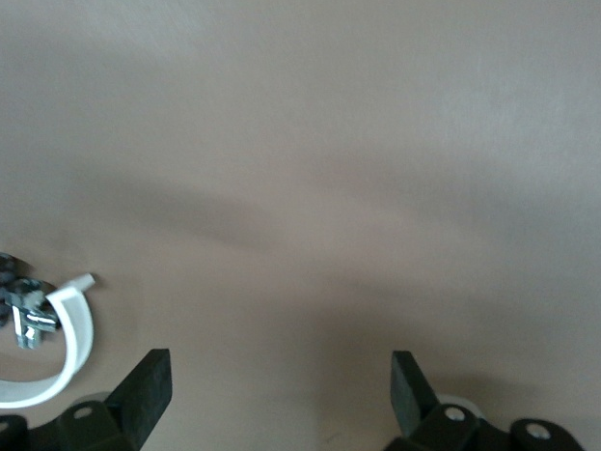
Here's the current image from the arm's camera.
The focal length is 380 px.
depth of pixel (361,120): 26.3 cm
farther object (pixel (575,331) | pixel (516,138)): pixel (575,331)
pixel (287,102) distance to camera: 26.0 cm
Euclidean distance pixel (157,324) to pixel (311,218): 16.2 cm
pixel (157,324) depth (from camera): 32.1 cm
pixel (516,138) to pixel (287,102) dist: 16.5 cm
distance from camera to pixel (192,301): 31.3 cm
pixel (311,218) depth from viewpoint: 28.7 cm
